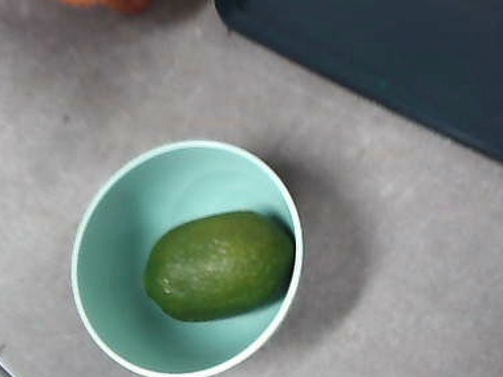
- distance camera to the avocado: 29.1 centimeters
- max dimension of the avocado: 8.2 centimeters
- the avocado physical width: 5.1 centimeters
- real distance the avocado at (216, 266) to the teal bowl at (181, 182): 6.1 centimeters
